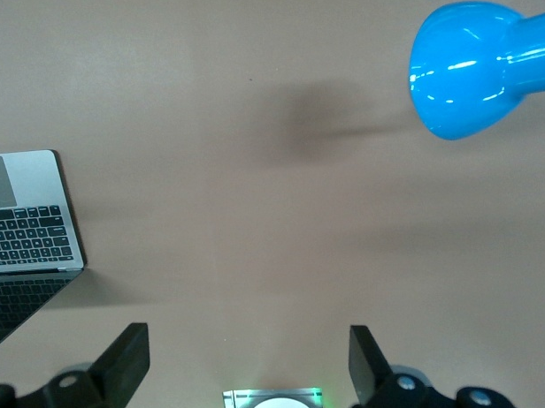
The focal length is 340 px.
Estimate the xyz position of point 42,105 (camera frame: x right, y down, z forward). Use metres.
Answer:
(-0.358, -0.154, 0.534)

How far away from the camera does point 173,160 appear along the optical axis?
0.552m

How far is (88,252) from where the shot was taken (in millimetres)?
600

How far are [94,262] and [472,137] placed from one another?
666 millimetres

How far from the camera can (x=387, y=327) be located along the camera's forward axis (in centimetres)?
62.5

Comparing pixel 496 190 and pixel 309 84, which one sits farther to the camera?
pixel 496 190

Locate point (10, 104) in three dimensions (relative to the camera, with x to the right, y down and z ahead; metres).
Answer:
(-0.410, -0.156, 0.534)

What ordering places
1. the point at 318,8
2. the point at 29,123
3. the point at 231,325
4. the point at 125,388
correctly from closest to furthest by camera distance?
the point at 125,388
the point at 318,8
the point at 29,123
the point at 231,325

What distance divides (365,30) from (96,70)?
40.4 cm

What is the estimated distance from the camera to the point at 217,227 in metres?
0.581

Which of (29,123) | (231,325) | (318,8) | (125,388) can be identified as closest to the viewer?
(125,388)

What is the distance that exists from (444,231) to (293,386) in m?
0.412

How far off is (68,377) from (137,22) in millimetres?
523

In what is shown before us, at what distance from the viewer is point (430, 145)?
535 millimetres

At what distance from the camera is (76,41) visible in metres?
0.507

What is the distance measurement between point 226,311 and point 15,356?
432 millimetres

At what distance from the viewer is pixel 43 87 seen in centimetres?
52.6

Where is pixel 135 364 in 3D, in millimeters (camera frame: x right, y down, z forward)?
(-55, 64, 136)

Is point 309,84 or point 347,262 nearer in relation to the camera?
point 309,84

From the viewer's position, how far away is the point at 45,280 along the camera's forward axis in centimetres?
57.6

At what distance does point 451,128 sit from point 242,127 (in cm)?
31.7

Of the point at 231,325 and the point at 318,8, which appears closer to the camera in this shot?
the point at 318,8

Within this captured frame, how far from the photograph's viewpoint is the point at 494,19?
0.263 m
